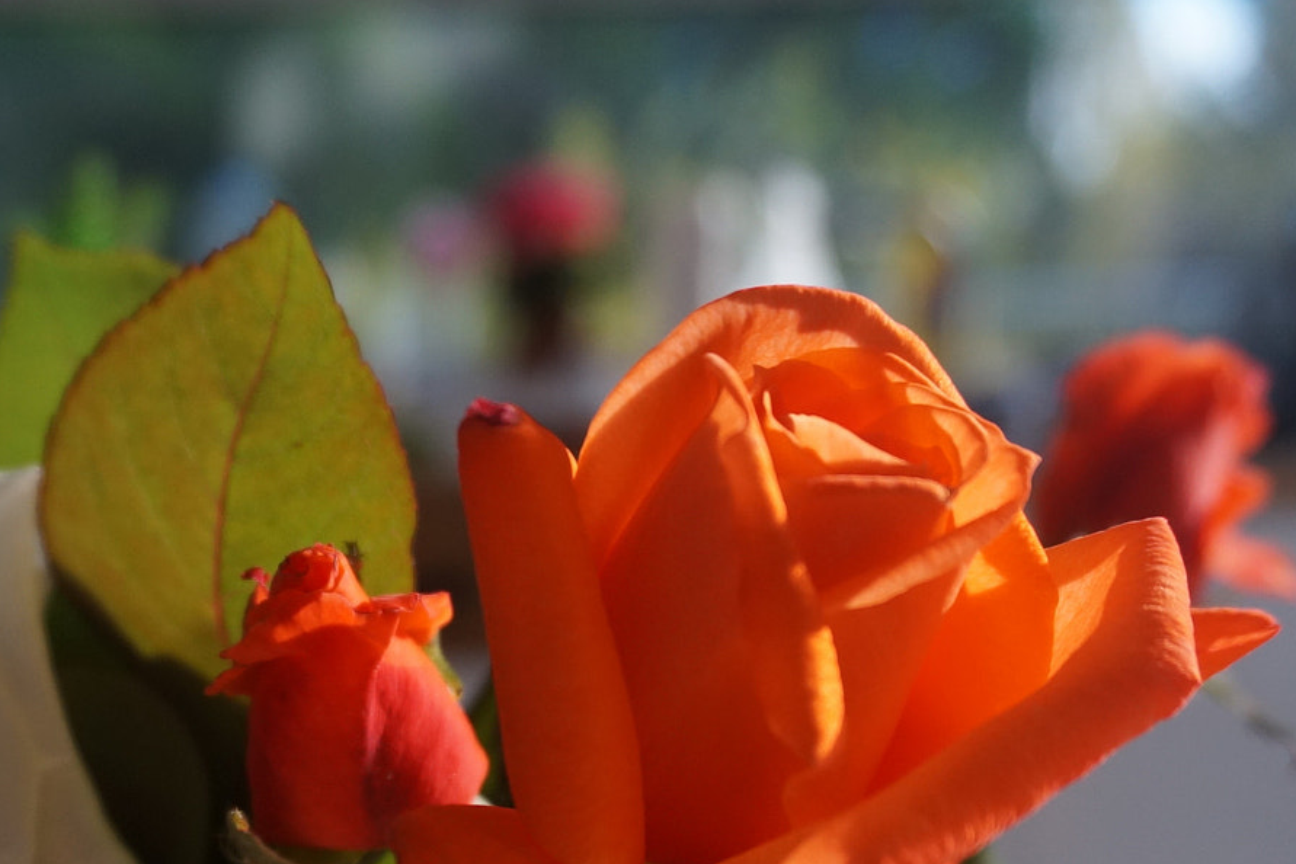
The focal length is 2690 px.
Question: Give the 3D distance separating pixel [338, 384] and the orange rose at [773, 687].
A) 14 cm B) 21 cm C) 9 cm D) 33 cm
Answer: C

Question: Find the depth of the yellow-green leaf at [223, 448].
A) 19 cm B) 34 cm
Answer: B

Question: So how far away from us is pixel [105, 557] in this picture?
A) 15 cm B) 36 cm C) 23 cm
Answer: B

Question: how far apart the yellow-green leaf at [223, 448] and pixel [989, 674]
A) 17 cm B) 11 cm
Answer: B

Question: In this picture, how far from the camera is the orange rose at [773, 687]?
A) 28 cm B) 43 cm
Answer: A

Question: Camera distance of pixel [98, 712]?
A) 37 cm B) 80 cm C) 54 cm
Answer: A

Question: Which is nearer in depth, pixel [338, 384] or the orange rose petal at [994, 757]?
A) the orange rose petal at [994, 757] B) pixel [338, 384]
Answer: A

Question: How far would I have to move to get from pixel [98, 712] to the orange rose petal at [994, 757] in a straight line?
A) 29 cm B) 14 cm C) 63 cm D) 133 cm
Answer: B

